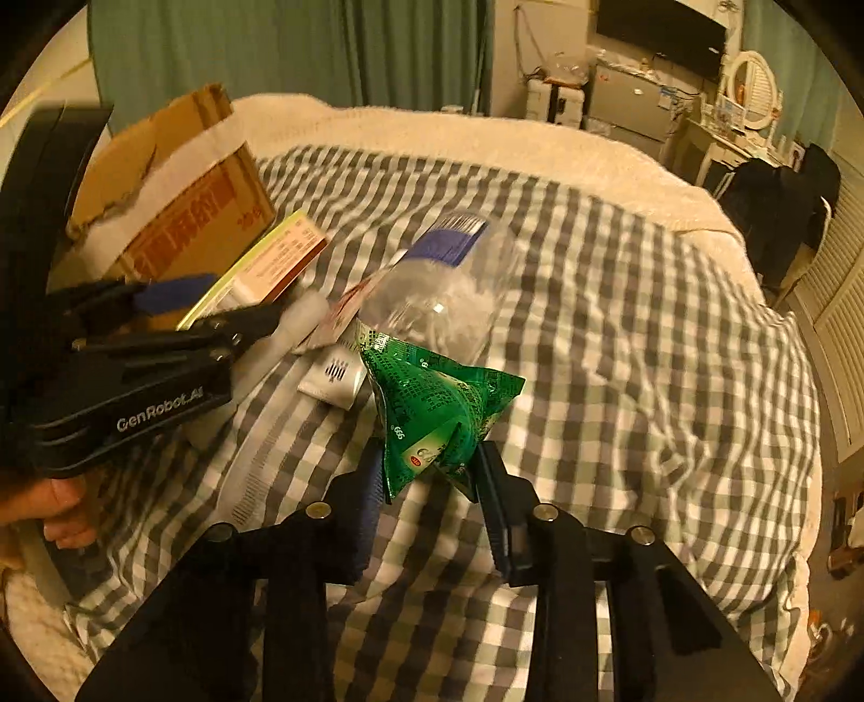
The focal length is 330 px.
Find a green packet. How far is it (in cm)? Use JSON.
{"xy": [439, 405], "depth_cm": 11.1}
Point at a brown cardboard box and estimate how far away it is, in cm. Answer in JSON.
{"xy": [211, 223], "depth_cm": 19.1}
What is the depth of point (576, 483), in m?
0.134
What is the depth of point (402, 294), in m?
0.158
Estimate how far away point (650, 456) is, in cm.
12.5
